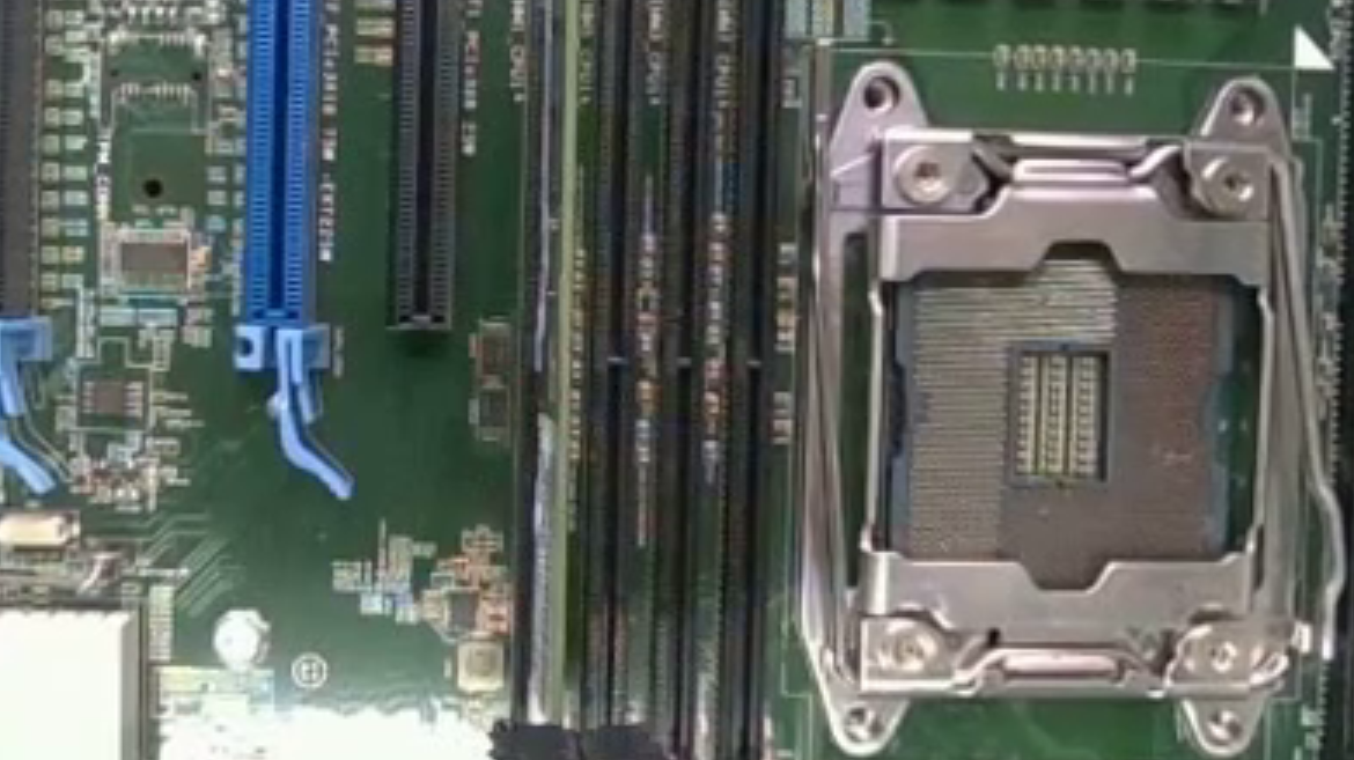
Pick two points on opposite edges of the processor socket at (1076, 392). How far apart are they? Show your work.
Physical size ~ 8.3 cm
Opposite edges: (1067, 695), (1084, 136)
Apparent size = sqrt((1084 - 1067)**2 + (695 - 136)**2) = 559 px
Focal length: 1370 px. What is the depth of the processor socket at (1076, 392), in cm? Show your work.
Depth = focal length * physical size / apparent size = 1370 * 8.3 / 559 = 20.3 cm
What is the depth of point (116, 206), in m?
0.201
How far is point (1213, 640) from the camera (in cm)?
20.3
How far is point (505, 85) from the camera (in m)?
0.202
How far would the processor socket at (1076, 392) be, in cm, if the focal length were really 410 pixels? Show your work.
Depth = focal length * physical size / apparent size = 410 * 8.3 / 559 = 6.1 cm
